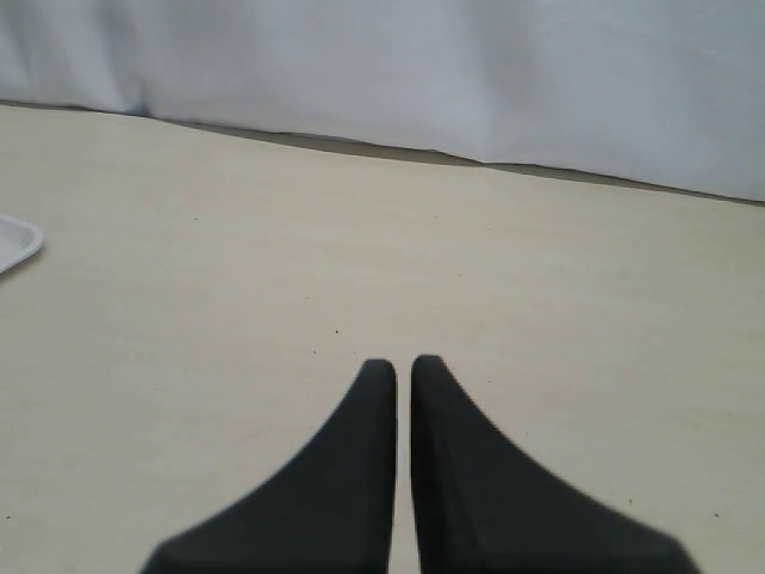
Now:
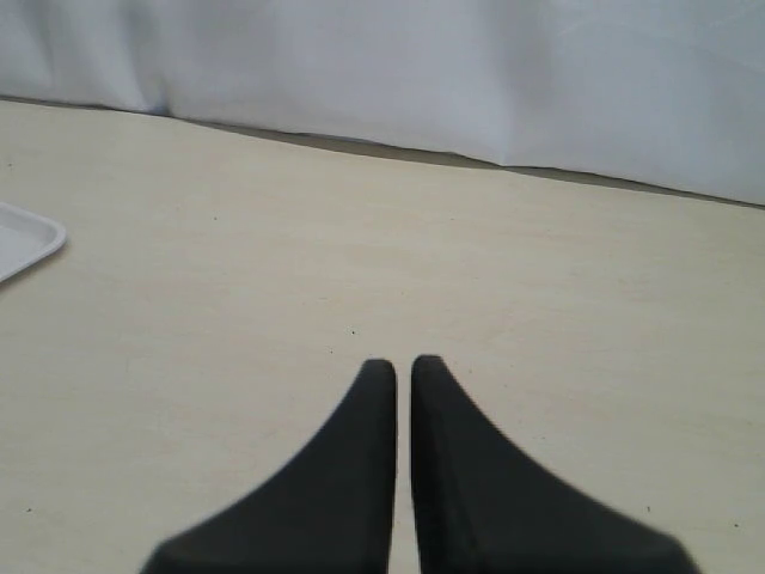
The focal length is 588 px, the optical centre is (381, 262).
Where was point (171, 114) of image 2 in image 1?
[150, 114]
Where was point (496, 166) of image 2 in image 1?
[478, 164]
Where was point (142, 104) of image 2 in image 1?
[121, 104]
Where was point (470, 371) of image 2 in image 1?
[455, 368]
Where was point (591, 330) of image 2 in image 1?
[575, 325]
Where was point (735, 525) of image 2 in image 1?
[720, 516]
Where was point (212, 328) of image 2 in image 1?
[194, 330]
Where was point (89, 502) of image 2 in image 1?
[70, 509]
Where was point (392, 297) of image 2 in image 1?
[377, 295]
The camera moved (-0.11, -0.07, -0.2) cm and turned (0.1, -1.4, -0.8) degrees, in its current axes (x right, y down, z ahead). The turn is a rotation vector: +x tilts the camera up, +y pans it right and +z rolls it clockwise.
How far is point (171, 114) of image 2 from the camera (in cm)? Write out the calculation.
In image 1: (150, 114)
Lens distortion: small
Without the rotation = (150, 114) rotated by (-0.1, 1.4, 0.8) degrees = (169, 113)
Shift in x = 169 - 171 = -2 px, too small to triangulate
Depth by eye: about 71.7 cm
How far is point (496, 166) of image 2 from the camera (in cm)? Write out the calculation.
In image 1: (478, 164)
Lens distortion: small
Without the rotation = (478, 164) rotated by (-0.1, 1.4, 0.8) degrees = (494, 166)
Shift in x = 494 - 496 = -2 px, too small to triangulate
Depth by eye: about 70.1 cm
